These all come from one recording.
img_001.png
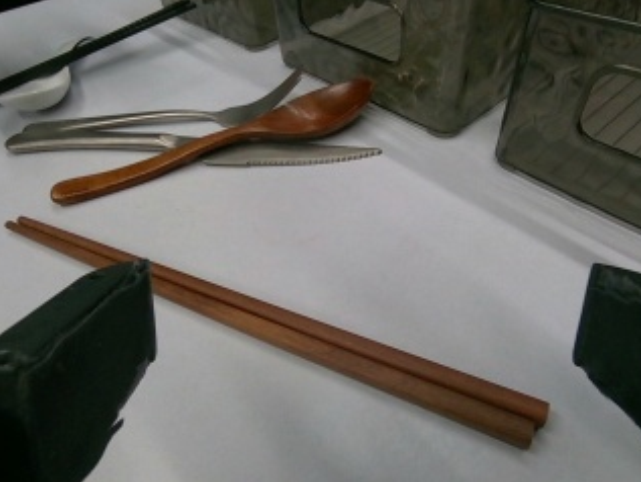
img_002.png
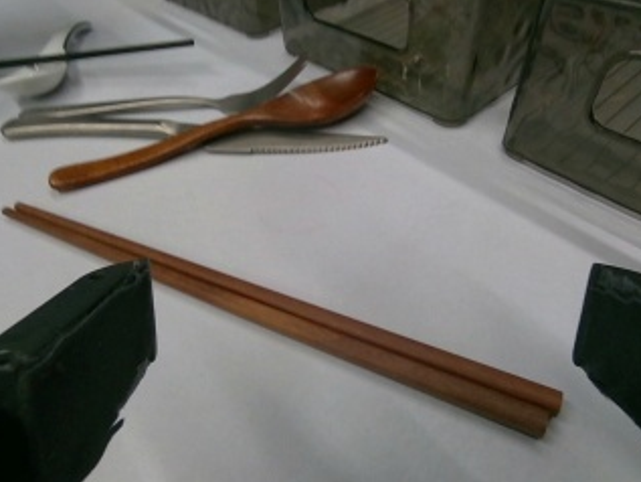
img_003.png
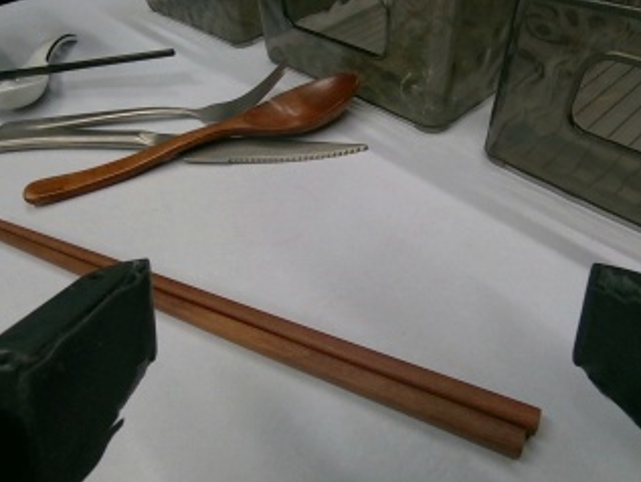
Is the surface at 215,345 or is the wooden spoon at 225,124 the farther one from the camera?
The wooden spoon at 225,124 sits farther back.
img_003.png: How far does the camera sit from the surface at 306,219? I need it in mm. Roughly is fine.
Maybe 196 millimetres.
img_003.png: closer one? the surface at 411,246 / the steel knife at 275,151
I'd say the surface at 411,246.
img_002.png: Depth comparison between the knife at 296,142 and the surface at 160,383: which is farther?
The knife at 296,142 is deeper.
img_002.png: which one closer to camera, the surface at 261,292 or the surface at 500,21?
The closer one is the surface at 261,292.
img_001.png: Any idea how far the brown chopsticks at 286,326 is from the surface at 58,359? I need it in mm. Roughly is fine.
Somewhere around 109 millimetres.
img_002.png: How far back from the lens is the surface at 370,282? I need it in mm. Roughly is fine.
The surface at 370,282 sits about 172 millimetres away.
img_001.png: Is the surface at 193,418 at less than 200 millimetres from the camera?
Yes.
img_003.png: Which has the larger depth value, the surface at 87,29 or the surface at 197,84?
The surface at 87,29 is more distant.
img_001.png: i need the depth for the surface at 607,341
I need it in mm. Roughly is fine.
Roughly 78 millimetres.
